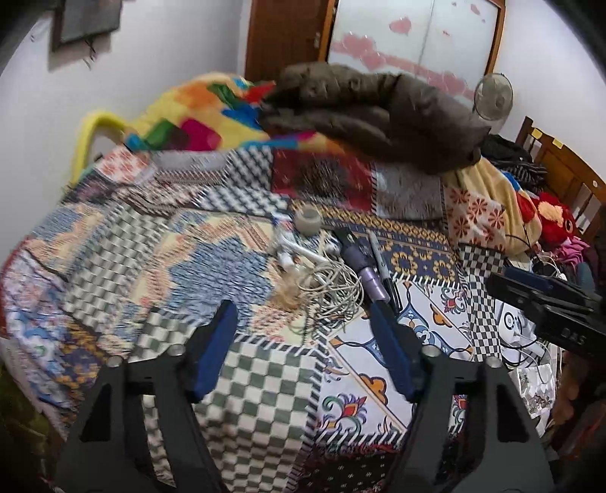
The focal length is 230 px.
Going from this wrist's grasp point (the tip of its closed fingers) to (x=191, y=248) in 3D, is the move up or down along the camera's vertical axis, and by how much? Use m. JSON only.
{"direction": "up", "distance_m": 0.029}

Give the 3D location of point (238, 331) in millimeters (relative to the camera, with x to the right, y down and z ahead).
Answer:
(-66, 87, 216)

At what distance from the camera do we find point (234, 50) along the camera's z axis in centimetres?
179.6

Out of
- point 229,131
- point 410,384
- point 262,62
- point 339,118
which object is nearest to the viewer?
point 410,384

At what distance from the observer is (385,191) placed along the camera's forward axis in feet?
1.36

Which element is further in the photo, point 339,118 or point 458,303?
point 339,118

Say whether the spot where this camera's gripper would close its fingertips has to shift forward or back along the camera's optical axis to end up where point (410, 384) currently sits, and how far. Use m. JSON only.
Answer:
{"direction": "back", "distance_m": 0.069}

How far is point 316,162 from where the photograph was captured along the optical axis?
0.43 m

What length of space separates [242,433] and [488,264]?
49.4cm

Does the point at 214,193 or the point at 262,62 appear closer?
the point at 214,193

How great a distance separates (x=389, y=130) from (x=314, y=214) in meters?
0.23

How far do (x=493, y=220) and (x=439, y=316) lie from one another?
0.825 feet

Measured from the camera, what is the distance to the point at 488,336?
30.1cm

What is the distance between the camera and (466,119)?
272mm

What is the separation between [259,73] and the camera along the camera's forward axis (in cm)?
210.6

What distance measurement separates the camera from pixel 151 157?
1.600 ft

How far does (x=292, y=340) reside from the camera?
21.8 centimetres

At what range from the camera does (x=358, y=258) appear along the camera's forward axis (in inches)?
10.50

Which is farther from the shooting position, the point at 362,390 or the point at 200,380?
the point at 362,390

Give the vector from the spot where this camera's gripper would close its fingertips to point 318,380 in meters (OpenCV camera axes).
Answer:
(0.014, 0.093, 0.061)

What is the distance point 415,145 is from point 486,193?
27.1 centimetres

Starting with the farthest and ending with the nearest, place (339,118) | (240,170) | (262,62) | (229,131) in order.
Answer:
(262,62) → (229,131) → (240,170) → (339,118)

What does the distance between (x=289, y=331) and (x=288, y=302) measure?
0.111ft

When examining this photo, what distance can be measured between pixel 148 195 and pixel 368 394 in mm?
443

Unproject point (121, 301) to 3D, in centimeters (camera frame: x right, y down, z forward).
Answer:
(-22.1, 6.9, 21.1)

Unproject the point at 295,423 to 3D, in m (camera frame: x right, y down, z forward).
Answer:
(-0.007, 0.158, 0.161)

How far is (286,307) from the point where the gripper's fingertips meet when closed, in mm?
117
